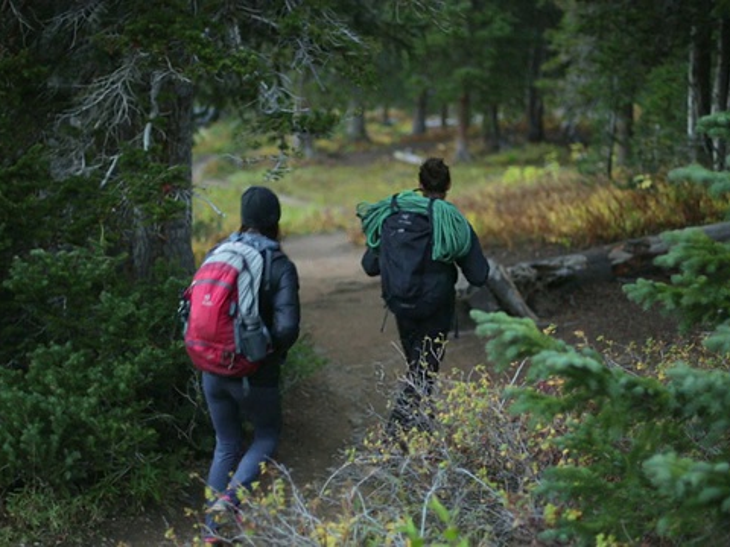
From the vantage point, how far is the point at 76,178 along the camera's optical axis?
6.76 m

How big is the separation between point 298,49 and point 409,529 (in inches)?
201

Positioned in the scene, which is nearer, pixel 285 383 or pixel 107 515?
pixel 107 515

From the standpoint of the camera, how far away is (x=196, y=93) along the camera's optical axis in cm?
1004

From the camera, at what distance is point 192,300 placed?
15.9ft

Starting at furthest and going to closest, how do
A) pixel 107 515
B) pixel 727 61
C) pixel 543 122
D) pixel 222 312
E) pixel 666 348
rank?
pixel 543 122 > pixel 727 61 > pixel 666 348 > pixel 107 515 > pixel 222 312

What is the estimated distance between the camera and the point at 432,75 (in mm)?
29128

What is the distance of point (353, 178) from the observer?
106ft

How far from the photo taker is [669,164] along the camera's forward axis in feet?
44.2

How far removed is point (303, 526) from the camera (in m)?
4.43

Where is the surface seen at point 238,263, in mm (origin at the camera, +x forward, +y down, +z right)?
(4831, -52, -662)

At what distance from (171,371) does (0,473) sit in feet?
4.13

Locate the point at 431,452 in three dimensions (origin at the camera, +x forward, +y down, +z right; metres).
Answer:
(5.15, 0.99, 0.37)

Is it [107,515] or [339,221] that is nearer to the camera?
[107,515]

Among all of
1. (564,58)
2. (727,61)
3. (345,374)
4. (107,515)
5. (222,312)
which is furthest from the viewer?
(564,58)

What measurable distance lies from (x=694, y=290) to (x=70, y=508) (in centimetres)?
402

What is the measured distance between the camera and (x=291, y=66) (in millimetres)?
7753

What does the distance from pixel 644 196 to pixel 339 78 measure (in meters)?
4.38

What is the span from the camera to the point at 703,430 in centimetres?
442

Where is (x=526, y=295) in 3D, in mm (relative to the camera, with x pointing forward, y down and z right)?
(9386, 223, 1639)

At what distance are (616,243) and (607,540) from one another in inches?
275

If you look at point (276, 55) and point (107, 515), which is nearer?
point (107, 515)

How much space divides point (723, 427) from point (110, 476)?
3928 millimetres
